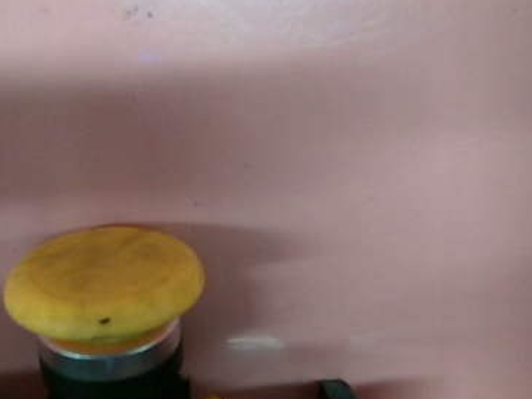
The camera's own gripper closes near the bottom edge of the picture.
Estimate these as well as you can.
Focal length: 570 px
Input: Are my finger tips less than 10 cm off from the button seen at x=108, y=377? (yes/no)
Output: yes
